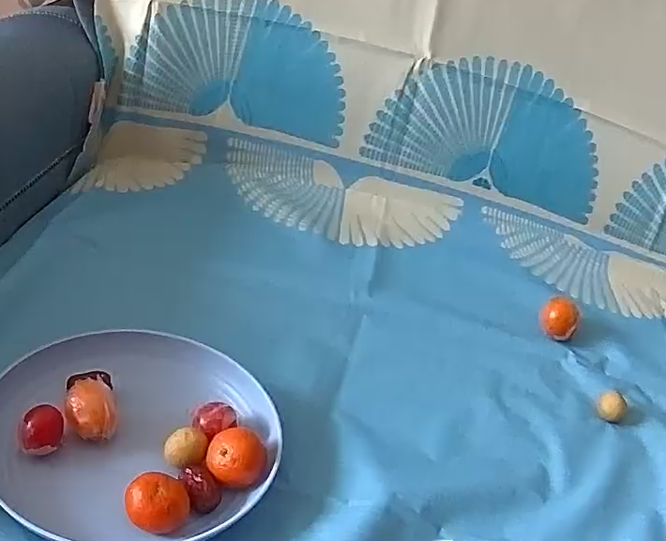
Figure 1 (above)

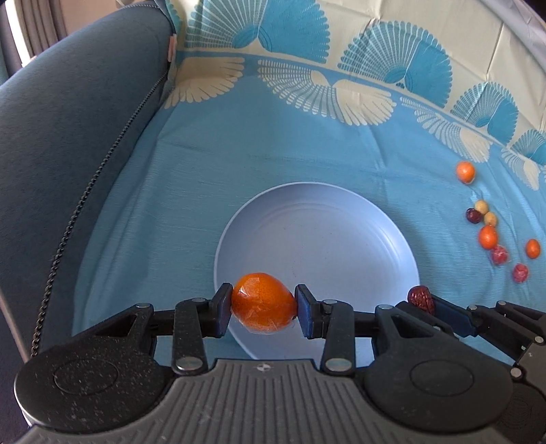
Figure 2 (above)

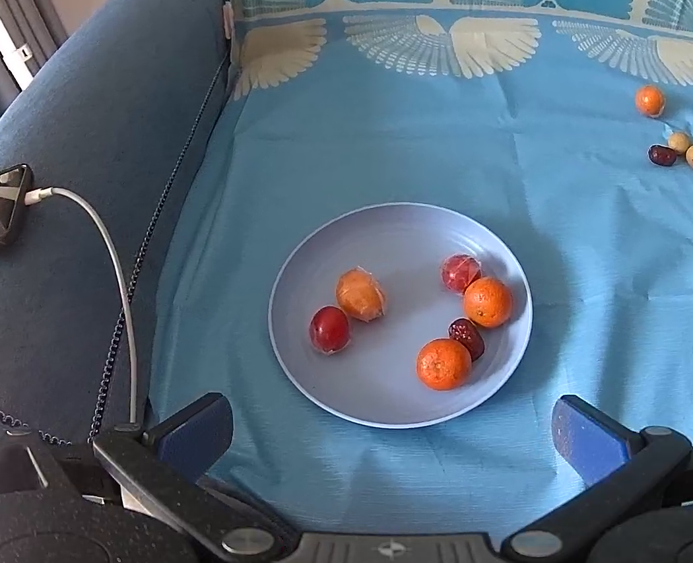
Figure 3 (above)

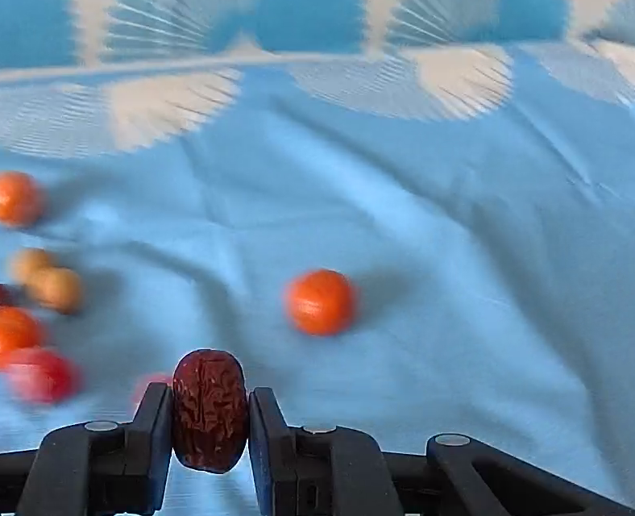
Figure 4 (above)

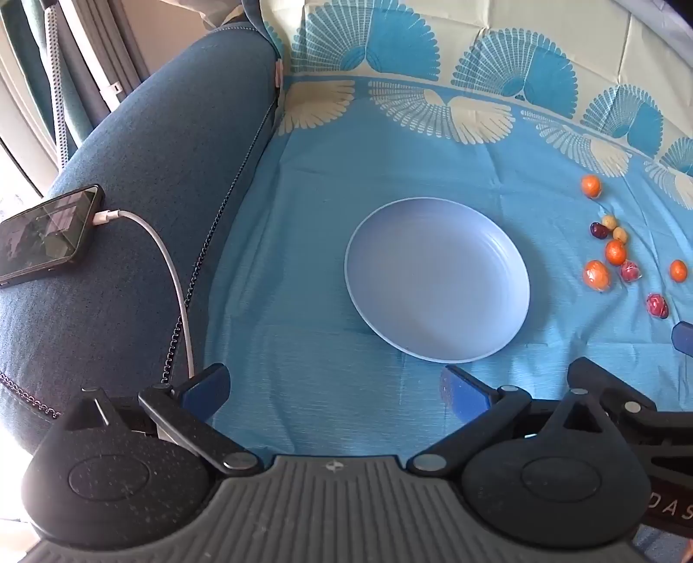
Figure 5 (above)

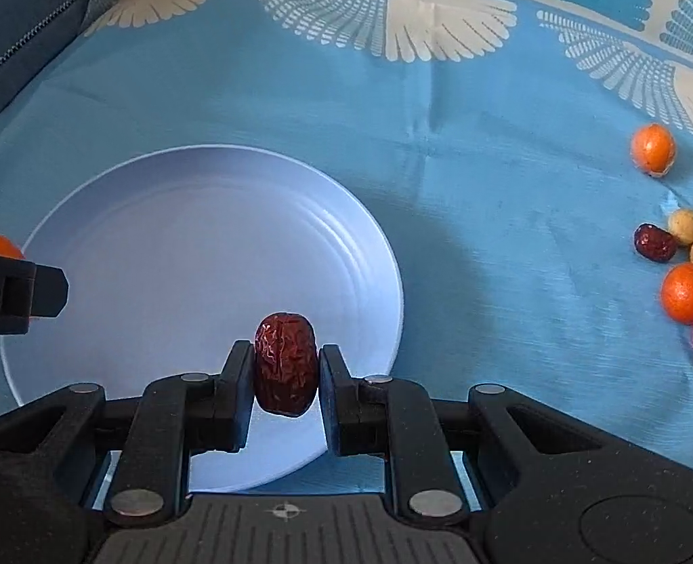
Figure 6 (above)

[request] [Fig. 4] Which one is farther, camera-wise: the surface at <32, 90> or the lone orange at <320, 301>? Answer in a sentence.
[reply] The surface at <32, 90> is the more distant one.
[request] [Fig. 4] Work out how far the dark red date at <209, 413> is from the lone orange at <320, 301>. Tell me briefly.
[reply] Around 7.9 inches, point to point.
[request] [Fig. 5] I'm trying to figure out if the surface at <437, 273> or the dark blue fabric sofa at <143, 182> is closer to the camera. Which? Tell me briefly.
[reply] Closer: the dark blue fabric sofa at <143, 182>
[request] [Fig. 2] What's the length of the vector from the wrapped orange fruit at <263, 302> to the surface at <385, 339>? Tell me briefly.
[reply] Just about 2.7 inches.
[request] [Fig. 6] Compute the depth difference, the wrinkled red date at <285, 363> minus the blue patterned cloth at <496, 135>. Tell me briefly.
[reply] Looks like -8.5 inches.
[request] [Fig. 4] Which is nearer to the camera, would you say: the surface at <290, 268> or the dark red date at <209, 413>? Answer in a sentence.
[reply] The nearer one is the dark red date at <209, 413>.
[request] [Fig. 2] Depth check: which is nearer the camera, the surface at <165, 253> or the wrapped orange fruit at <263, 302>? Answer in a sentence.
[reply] The wrapped orange fruit at <263, 302> is closer.
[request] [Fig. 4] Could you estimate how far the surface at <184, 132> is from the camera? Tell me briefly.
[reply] Around 18.7 inches.
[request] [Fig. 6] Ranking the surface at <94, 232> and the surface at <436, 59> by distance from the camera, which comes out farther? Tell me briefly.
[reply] The surface at <436, 59>, by depth.
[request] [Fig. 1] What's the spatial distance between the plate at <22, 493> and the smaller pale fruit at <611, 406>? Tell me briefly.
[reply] Just about 17.5 inches.
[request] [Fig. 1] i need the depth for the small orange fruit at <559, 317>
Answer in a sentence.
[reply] It's roughly 24.1 inches from the lens.
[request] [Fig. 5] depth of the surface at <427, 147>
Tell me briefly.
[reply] 17.2 inches, roughly.
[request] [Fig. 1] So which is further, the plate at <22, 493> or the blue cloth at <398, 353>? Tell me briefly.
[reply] the blue cloth
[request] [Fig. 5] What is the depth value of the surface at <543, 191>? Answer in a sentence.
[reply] I'd estimate 15.4 inches.
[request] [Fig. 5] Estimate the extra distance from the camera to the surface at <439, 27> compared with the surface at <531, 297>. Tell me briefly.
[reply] Approximately 3.1 inches.
